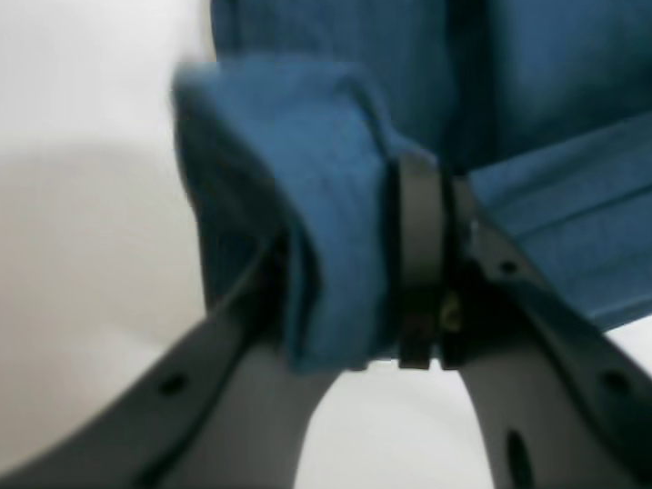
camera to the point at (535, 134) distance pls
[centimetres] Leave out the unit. 16.4
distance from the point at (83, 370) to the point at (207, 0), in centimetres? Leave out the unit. 16.0
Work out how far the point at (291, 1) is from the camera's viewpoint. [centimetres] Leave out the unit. 17.4
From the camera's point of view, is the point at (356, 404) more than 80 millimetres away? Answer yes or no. Yes.
